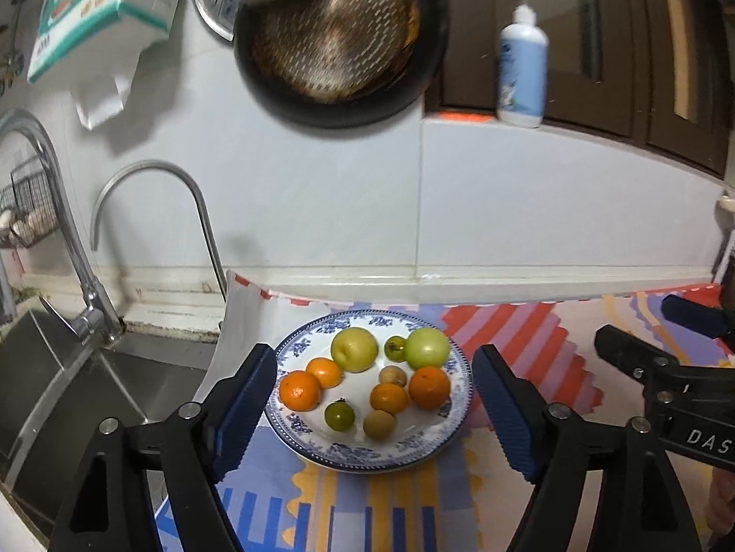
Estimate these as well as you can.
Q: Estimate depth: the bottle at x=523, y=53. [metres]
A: 0.268m
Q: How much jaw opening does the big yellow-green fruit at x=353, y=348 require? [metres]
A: 0.048m
